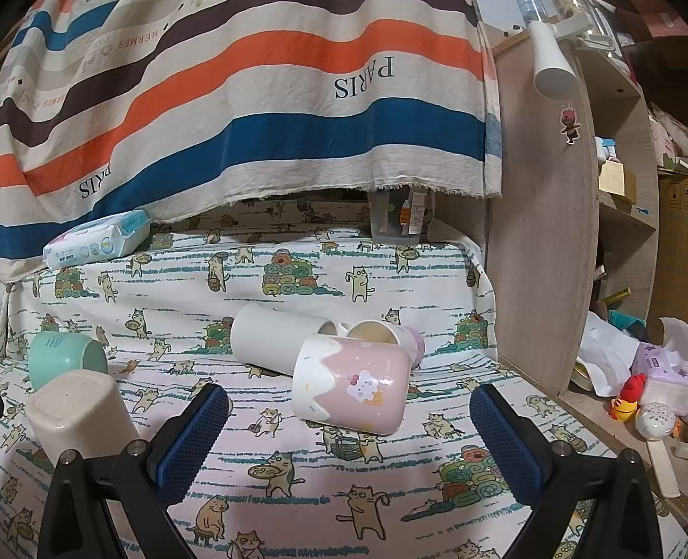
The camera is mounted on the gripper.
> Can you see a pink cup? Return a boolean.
True
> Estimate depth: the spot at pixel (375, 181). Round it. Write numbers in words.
Thirty-five centimetres.
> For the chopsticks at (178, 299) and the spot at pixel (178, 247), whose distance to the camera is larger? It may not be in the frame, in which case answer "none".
none
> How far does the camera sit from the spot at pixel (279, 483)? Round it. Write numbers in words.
Eighteen centimetres.
